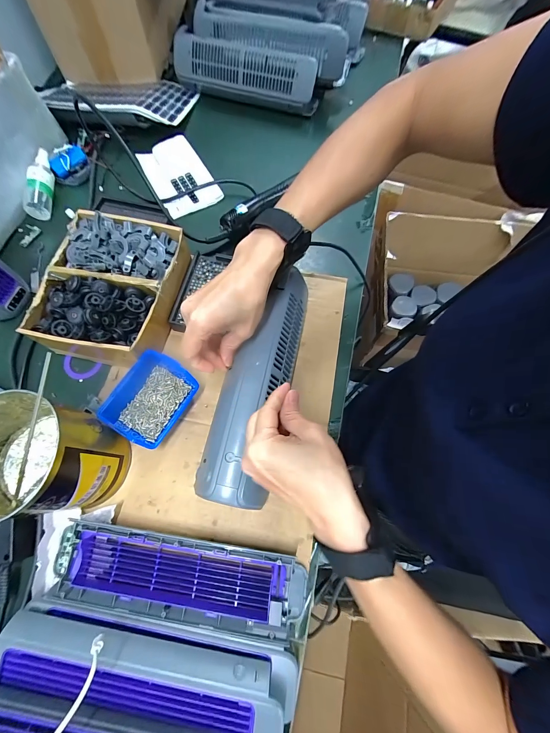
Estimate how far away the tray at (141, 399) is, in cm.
36.1
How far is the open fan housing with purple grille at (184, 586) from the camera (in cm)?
30.7
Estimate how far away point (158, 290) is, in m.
0.360
